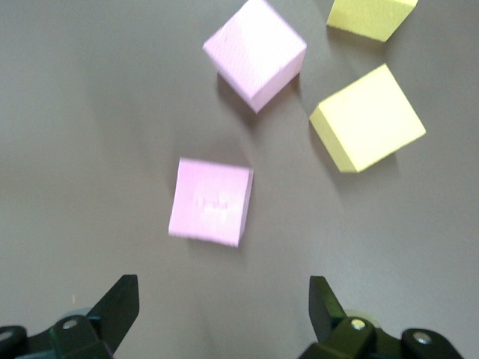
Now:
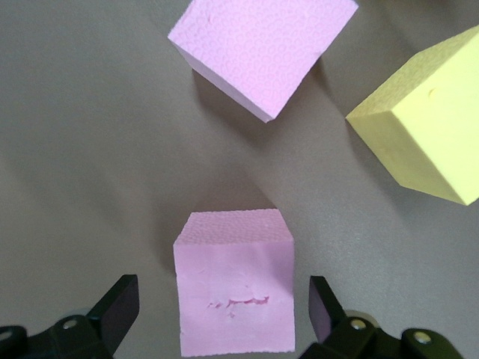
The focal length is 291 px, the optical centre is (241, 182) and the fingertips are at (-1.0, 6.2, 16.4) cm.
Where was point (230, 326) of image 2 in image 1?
[201, 218]
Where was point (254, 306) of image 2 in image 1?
[218, 209]
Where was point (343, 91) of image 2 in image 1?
[310, 101]
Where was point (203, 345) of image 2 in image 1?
[183, 226]
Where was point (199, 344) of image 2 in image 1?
[180, 225]
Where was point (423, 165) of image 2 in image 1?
[338, 144]
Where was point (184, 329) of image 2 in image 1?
[174, 213]
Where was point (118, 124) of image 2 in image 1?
[165, 96]
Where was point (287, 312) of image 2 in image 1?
[236, 217]
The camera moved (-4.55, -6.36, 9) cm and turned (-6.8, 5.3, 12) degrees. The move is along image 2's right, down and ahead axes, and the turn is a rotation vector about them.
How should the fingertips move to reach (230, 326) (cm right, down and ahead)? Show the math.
In image 1: (201, 218)
Lens distortion: small
With the camera's turn undone = (201, 218) rotated by (6.8, -5.3, -12) degrees = (179, 194)
Shift in y = 194 - 326 = -132 px
Pixels from centre = 194 - 182 = 12 px
Depth = (focal length × move down - pixels from centre × move ahead) / shift = (291 × (-6.36) - 12 × 9) / (-132) = (-1850.76 - 108) / (-132) = -1958.76 / (-132) = 14.8 cm
Right of the camera = (x - centre x) × depth / focal length = (230 - 241) × 14.8 / 291 = -0.6 cm
Down from the camera = (y - centre y) × depth / focal length = (326 - 182) × 14.8 / 291 = 7.3 cm
From the fingertips = (right, down, depth) - fingertips = (-0.6, 7.3, 14.8) - (-1.0, 6.2, 16.4) = (0.4, 1.1, -1.6) cm
Between the fingers? maybe
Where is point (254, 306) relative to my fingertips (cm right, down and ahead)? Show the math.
In image 1: (218, 209)
Lens distortion: small
With the camera's turn undone = (218, 209) rotated by (6.8, -5.3, -12) degrees = (194, 182)
Shift in y = 182 - 306 = -124 px
Pixels from centre = 182 - 182 = 0 px
Depth = (focal length × move down - pixels from centre × move ahead) / shift = (291 × (-6.36) - 0 × 9) / (-124) = (-1850.76 - 0) / (-124) = -1850.76 / (-124) = 14.9 cm
Right of the camera = (x - centre x) × depth / focal length = (254 - 241) × 14.9 / 291 = 0.7 cm
Down from the camera = (y - centre y) × depth / focal length = (306 - 182) × 14.9 / 291 = 6.3 cm
From the fingertips = (right, down, depth) - fingertips = (0.7, 6.3, 14.9) - (-1.0, 6.2, 16.4) = (1.7, 0.1, -1.5) cm
Between the fingers? yes
